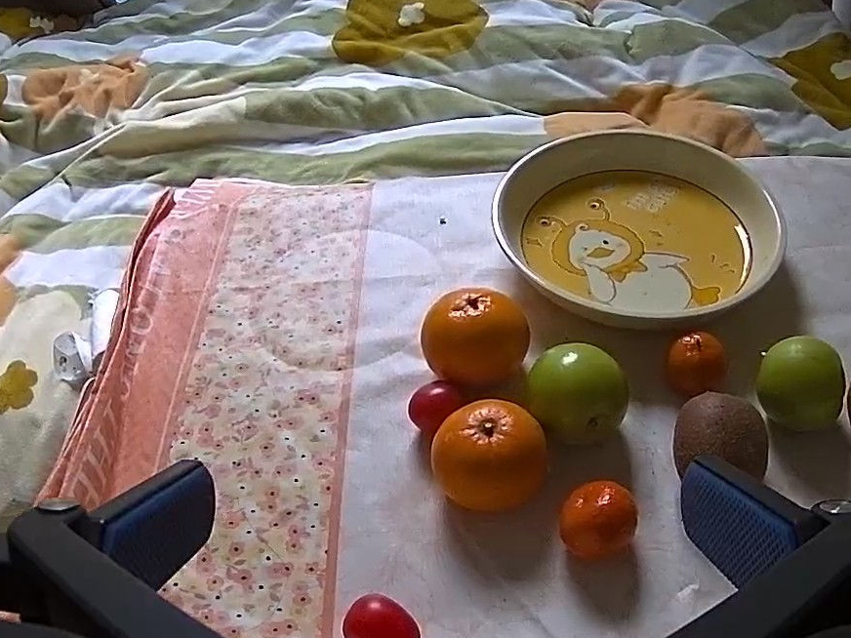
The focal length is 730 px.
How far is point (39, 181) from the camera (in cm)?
99.7
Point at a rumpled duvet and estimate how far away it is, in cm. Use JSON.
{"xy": [264, 63], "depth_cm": 111.1}
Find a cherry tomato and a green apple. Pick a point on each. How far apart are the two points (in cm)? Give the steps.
Cherry tomato: pixel (382, 629), depth ~ 30.7 cm
Green apple: pixel (577, 392), depth ~ 37.0 cm
Offset across the image ~ 14.0 cm
Depth offset = 37.0 - 30.7 = 6.3 cm
Total distance = sqrt(offset across the image**2 + depth offset**2) = sqrt(14.0**2 + 6.3**2) = 15.4 cm
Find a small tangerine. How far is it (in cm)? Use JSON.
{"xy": [598, 519], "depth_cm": 33.0}
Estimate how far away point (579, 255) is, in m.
0.495
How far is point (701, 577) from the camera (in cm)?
33.0
